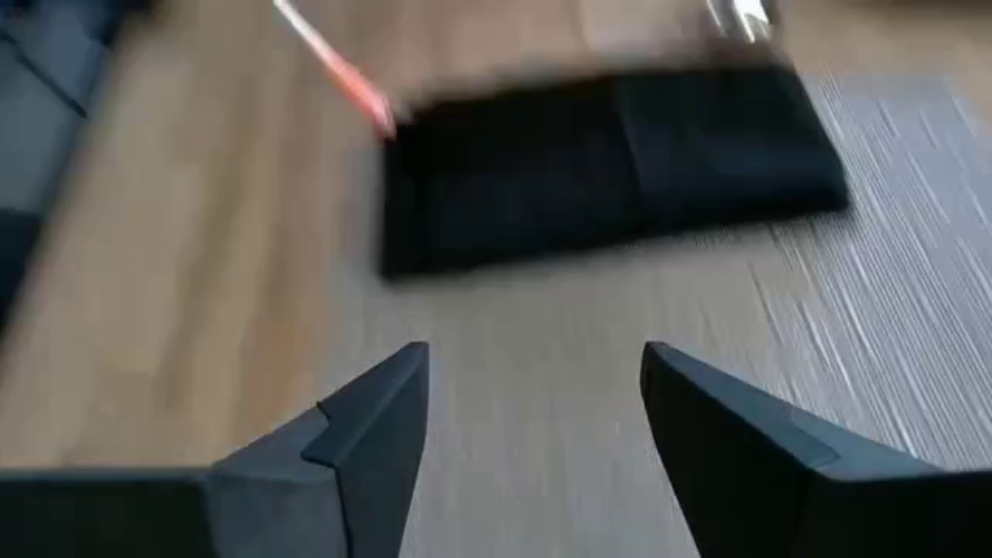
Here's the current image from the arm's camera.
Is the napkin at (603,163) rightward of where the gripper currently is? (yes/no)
yes

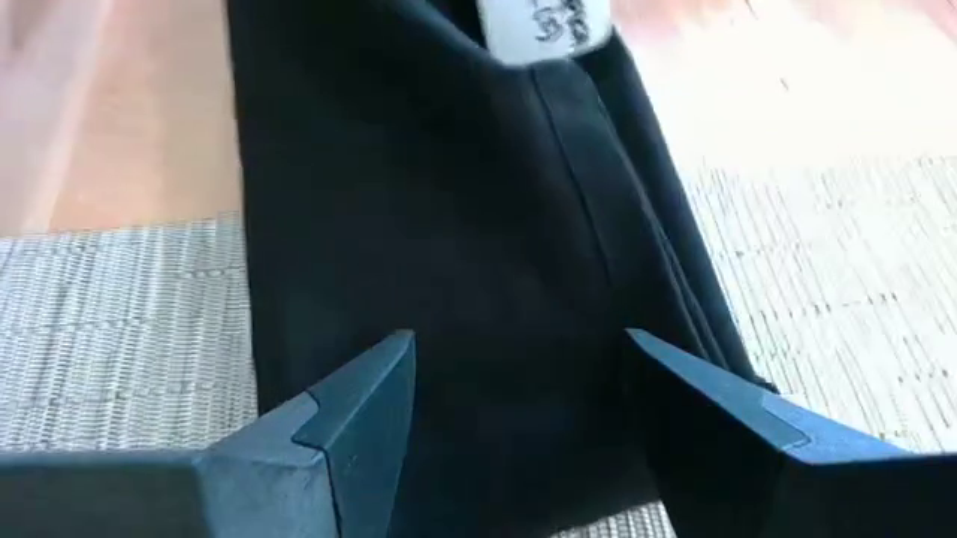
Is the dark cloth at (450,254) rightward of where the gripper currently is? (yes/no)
no

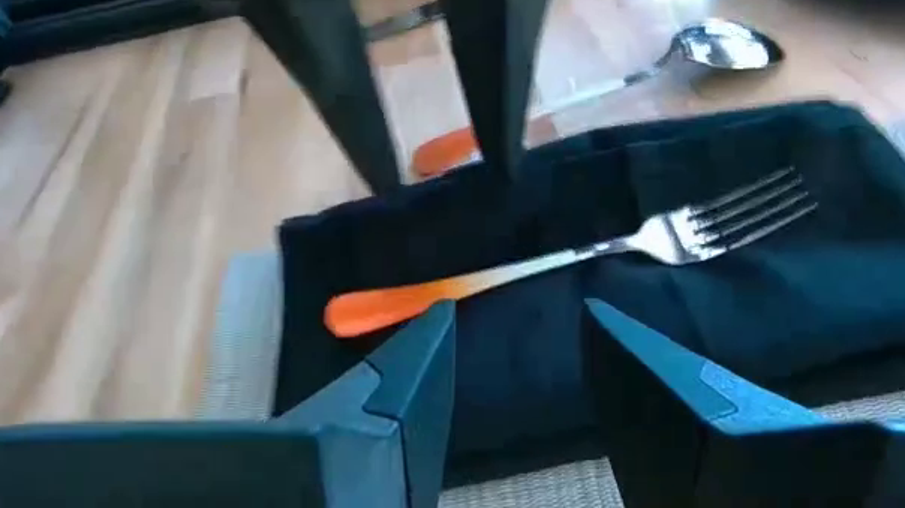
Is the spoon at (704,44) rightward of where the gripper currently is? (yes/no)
yes

